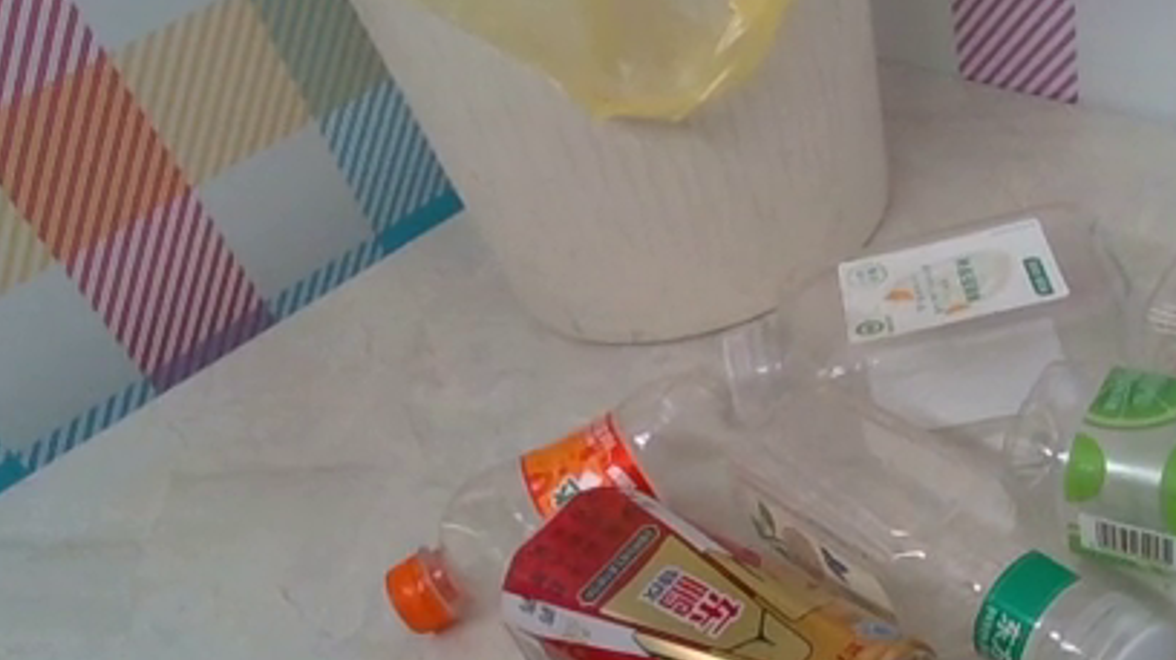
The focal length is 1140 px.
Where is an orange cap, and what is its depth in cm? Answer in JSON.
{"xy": [422, 595], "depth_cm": 43.9}
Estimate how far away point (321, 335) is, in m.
0.67
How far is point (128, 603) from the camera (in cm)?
52.7
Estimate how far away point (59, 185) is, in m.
0.64
